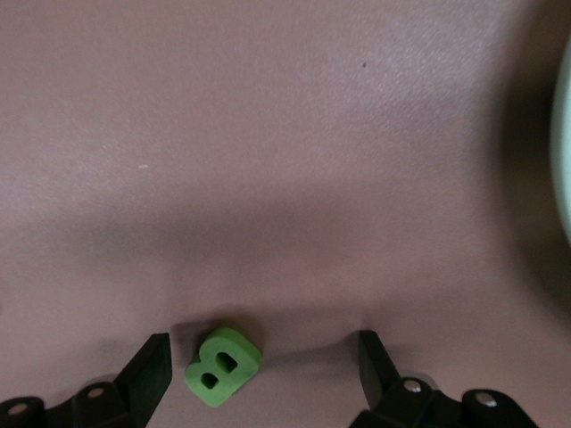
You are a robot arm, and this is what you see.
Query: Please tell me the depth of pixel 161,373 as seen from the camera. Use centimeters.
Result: It's 13.9 centimeters away.
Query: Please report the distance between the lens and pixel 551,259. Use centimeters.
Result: It's 13.1 centimeters away.
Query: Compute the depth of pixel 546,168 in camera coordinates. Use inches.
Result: Roughly 4.9 inches from the viewpoint.
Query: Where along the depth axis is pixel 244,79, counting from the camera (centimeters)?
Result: The camera is 13.0 centimeters from pixel 244,79.
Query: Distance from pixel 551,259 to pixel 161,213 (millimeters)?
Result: The distance is about 154 millimeters.
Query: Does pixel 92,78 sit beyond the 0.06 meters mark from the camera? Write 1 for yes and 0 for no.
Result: 1
